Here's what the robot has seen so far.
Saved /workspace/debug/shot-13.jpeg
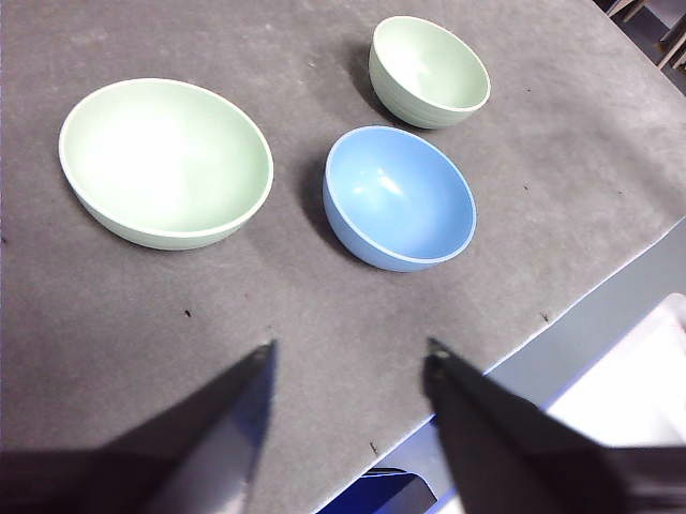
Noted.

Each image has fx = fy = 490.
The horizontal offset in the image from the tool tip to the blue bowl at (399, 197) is 46 mm to the right.
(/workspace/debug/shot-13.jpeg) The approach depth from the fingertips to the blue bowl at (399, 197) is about 334 mm.
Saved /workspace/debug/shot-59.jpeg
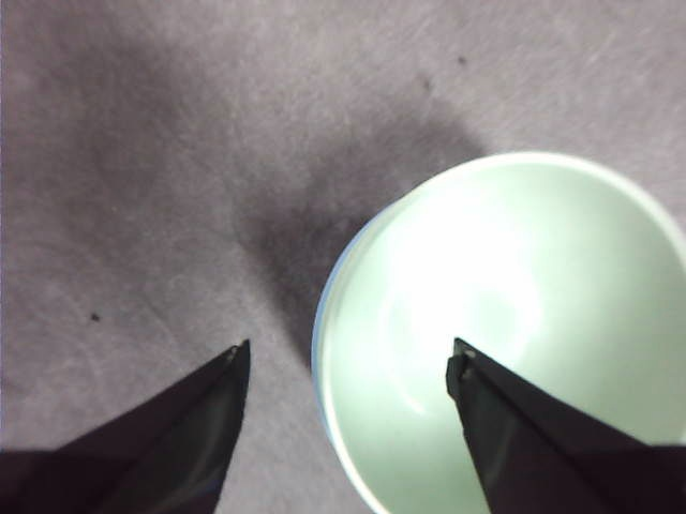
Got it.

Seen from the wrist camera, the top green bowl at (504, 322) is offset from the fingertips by 78 mm to the right.
